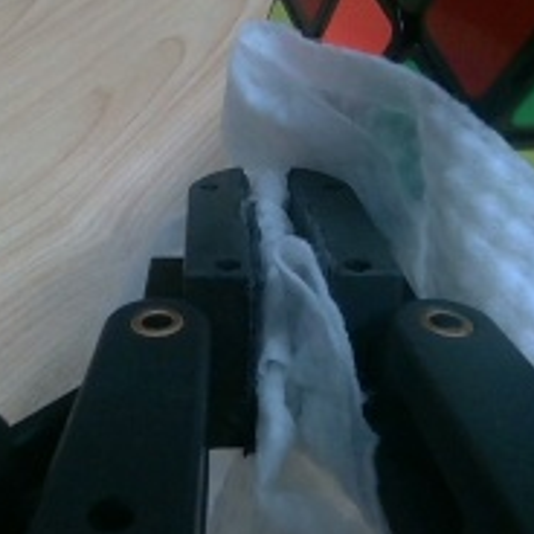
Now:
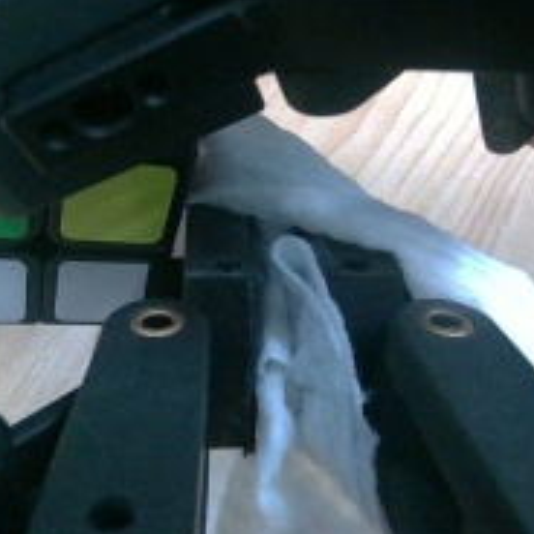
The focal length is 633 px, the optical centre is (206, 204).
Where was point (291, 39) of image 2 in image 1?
moved
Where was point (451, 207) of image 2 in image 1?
out of view
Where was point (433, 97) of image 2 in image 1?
out of view
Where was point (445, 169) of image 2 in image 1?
out of view
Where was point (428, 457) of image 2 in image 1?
on the gripper
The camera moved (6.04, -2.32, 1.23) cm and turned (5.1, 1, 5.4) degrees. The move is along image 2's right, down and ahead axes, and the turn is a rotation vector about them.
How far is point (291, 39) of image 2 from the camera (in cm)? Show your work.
In image 1: it moved, so can't triangulate
Estimated depth ≈ 4.7 cm
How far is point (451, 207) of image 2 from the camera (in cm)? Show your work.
In image 1: out of view, so can't triangulate
Estimated depth ≈ 23.3 cm
